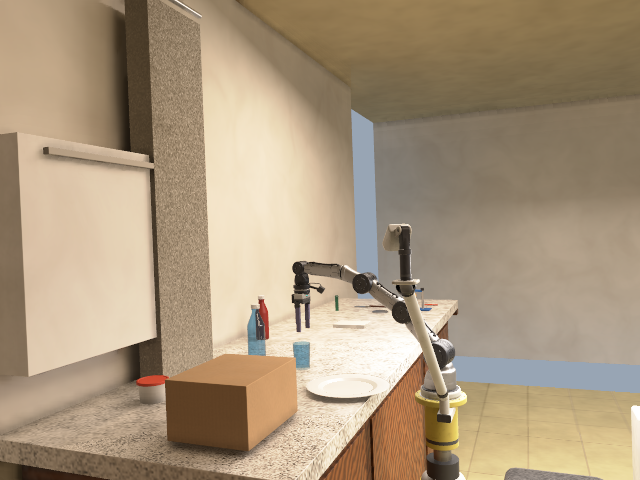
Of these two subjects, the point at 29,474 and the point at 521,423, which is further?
the point at 521,423

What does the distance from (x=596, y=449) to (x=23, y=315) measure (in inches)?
135.20

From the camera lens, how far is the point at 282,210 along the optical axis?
3295 mm

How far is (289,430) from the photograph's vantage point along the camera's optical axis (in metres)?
1.468

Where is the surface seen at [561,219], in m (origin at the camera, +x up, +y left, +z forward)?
(0.212, -2.500, 5.574)

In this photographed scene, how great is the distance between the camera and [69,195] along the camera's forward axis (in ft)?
5.169

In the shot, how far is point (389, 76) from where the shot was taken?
14.283 ft

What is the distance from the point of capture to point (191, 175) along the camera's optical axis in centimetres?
211.7

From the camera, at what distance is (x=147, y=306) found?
188.3 centimetres

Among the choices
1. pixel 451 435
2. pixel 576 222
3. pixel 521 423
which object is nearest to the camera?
pixel 451 435

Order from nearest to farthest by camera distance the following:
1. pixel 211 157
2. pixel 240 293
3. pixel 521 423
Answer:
pixel 211 157 → pixel 240 293 → pixel 521 423

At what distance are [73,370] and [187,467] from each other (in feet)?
2.343

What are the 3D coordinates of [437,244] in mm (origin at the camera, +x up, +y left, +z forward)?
(-50, -1318, 6039)

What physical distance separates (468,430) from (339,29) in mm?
2850

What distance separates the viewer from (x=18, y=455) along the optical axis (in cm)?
145.3

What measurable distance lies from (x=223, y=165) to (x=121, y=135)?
71.6 cm

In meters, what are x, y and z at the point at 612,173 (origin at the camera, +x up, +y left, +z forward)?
(0.666, -2.929, 5.393)

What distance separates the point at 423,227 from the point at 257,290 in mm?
3498

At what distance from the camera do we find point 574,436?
3651 mm

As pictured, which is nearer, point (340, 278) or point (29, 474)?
point (29, 474)

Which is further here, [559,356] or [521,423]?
[559,356]

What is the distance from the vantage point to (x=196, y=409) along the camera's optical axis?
1.362 m

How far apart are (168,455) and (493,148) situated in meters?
5.219
